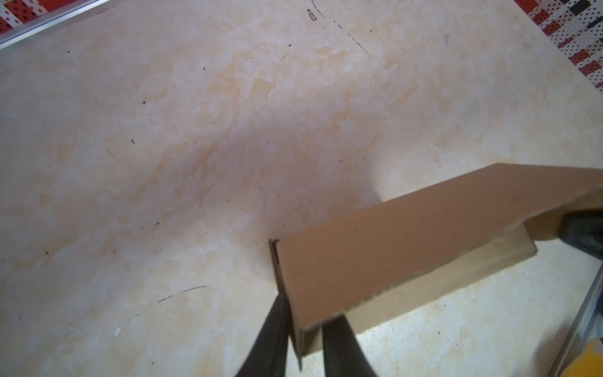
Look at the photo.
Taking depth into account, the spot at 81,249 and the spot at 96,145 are 0.105 metres apart.
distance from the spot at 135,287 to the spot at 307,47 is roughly 0.349 metres
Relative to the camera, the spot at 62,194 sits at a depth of 0.223 metres.
